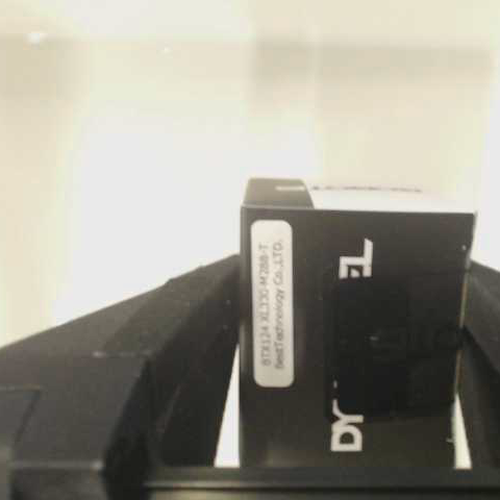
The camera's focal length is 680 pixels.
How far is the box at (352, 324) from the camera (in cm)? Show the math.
Actual span: about 4.4 cm
Edge pixels: (241, 322), (460, 326)
Apparent span = sqrt((460 - 241)^2 + (326 - 322)^2) = 219 px
Distance = focal length * actual span / apparent span = 680 * 4.4 / 219 = 13.7 cm
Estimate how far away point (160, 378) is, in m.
0.104
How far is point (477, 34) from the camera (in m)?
0.236
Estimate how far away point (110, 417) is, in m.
0.082
